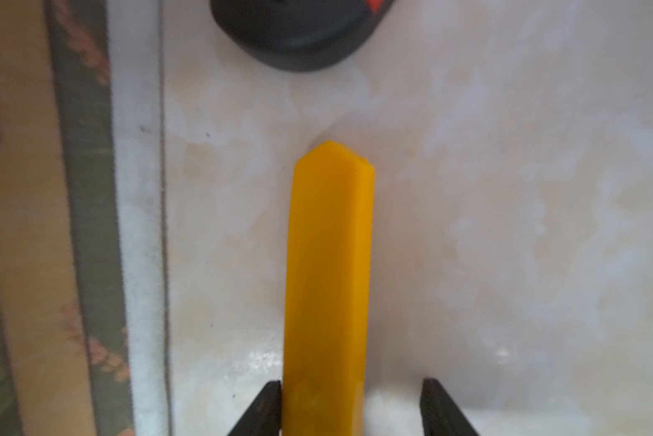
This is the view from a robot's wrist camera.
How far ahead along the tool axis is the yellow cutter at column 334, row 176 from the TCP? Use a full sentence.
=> Ignoring sideways offset, the yellow cutter at column 334, row 176 is ahead of the fingertips along the tool axis by 1.3 centimetres.
